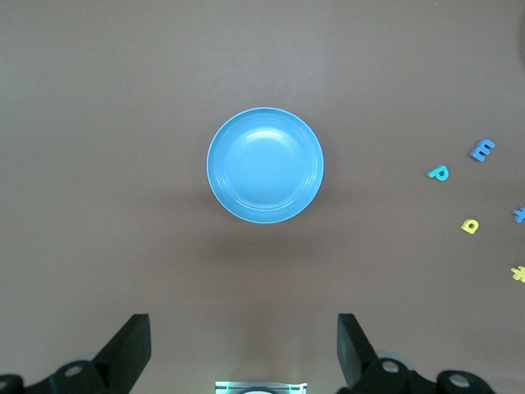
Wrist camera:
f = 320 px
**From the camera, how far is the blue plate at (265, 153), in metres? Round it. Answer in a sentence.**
The blue plate has a depth from the camera of 0.55 meters.

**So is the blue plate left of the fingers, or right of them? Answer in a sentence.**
Aligning the TCP with the blue plate requires a shift to the right.

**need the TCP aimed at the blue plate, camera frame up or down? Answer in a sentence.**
To face the blue plate head-on, the arm should shift in its camera frame up.

